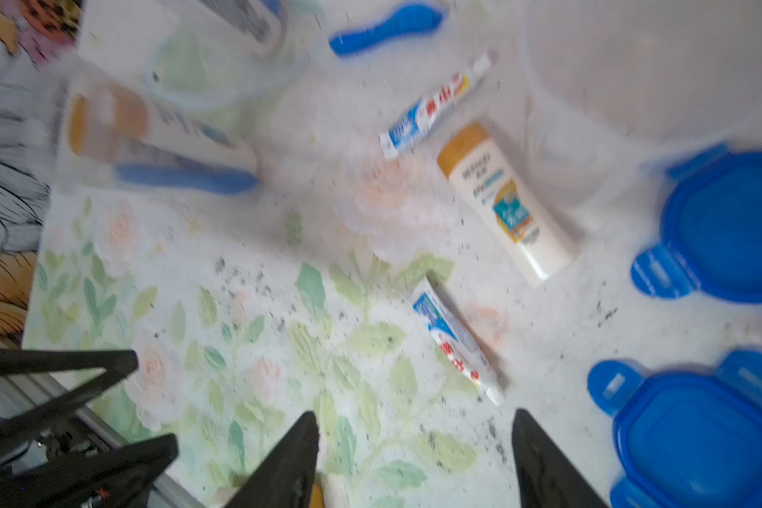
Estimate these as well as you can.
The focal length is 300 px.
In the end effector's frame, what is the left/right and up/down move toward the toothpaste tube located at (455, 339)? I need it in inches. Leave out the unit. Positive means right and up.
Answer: (1.3, -3.0)
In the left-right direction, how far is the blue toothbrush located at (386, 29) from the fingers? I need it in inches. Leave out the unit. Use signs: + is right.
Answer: -1.0
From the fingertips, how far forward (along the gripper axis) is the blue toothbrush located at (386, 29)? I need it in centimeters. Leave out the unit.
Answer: 25.2
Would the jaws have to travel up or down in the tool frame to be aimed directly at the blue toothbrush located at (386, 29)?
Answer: up
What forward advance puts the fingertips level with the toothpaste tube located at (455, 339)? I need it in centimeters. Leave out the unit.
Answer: 11.9
